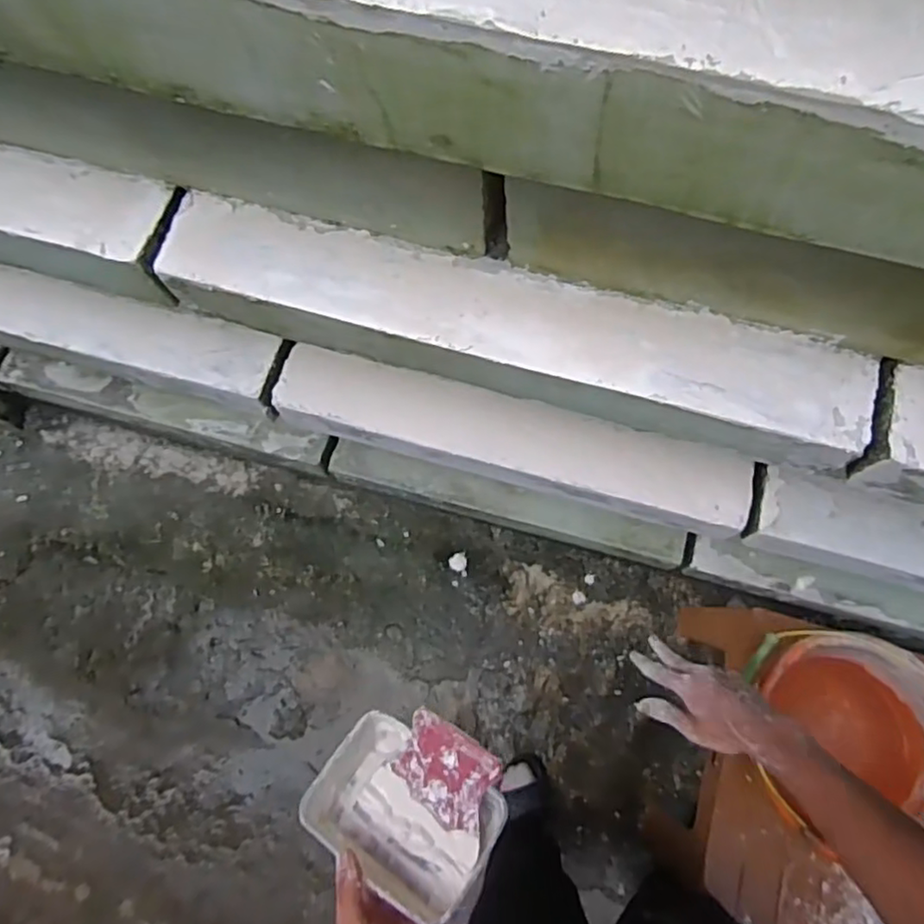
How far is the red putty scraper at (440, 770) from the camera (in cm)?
58.4
